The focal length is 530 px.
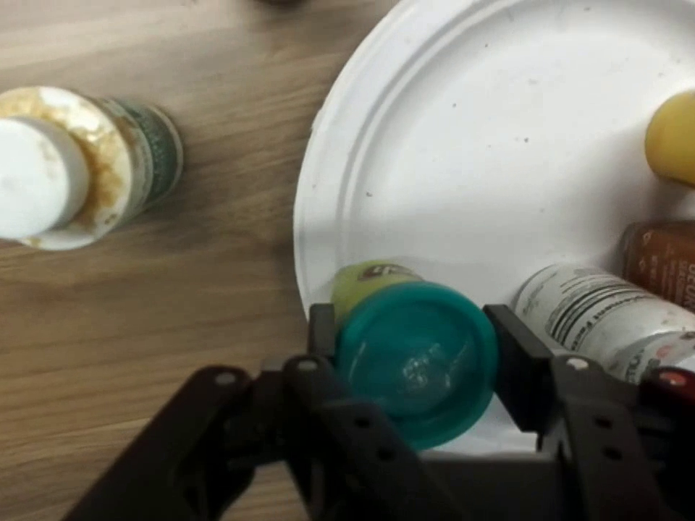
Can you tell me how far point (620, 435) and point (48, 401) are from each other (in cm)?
22.3

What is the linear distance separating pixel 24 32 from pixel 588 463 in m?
0.22

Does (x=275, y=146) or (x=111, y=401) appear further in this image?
(x=111, y=401)

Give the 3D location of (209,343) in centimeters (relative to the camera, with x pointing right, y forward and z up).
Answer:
(-6.0, 22.6, -3.6)

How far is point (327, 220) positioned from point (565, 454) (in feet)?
0.40

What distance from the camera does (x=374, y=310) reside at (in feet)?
0.50

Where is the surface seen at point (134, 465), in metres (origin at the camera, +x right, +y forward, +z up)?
(-0.037, 0.089, -0.035)

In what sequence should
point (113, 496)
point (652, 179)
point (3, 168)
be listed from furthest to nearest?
point (652, 179), point (3, 168), point (113, 496)

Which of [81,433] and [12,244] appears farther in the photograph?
[81,433]

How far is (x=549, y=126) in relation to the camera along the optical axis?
0.704ft

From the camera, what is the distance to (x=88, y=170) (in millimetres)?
128

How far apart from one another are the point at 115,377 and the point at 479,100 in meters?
0.19

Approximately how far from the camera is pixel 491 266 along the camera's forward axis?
0.23 meters

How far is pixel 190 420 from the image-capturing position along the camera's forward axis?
0.331 feet

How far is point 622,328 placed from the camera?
17.9 centimetres

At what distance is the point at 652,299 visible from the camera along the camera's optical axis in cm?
18.7

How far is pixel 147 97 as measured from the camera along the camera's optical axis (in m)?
0.20

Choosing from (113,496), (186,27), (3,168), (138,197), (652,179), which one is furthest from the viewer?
(652,179)

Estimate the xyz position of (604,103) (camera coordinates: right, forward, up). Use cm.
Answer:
(9.9, 21.4, 6.1)

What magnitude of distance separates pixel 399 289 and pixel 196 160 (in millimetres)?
102

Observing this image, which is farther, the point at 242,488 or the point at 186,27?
the point at 186,27

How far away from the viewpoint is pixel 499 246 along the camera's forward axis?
227 mm
